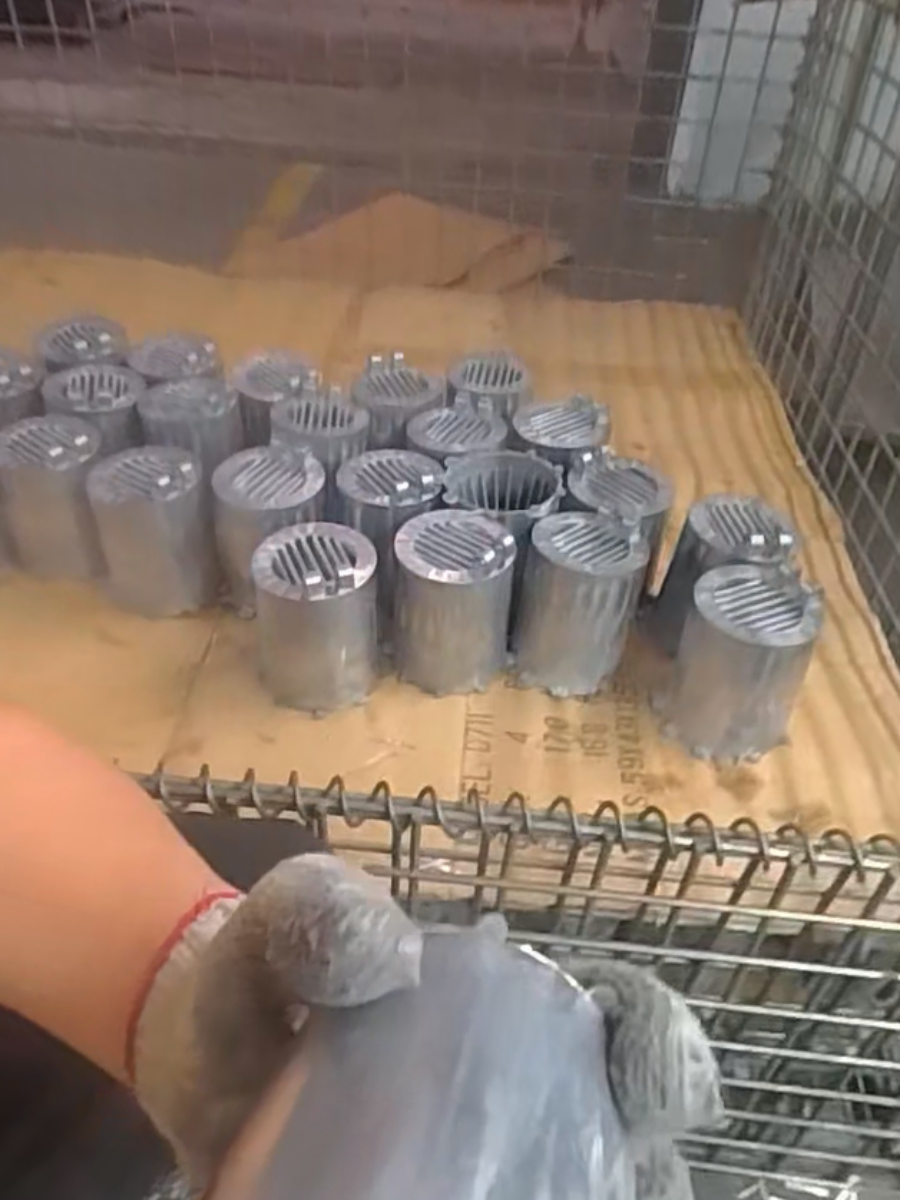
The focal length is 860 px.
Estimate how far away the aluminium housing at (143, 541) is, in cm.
71.7
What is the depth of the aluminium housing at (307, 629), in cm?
64.4
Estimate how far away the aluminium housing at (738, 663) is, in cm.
63.3
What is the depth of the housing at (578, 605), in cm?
67.8
